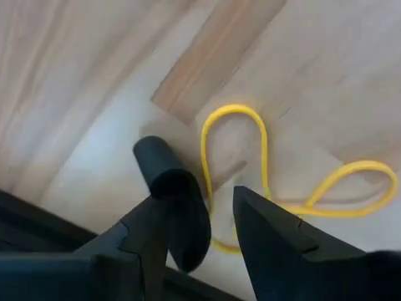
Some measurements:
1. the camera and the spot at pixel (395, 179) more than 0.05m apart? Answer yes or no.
yes
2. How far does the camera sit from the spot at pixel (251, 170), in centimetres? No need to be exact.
11cm
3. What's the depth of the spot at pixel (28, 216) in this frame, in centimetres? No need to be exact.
13cm
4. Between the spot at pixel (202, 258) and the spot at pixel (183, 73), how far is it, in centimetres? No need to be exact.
7cm
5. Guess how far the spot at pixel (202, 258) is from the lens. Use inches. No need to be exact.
4in
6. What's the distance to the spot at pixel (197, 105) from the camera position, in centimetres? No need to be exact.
10cm
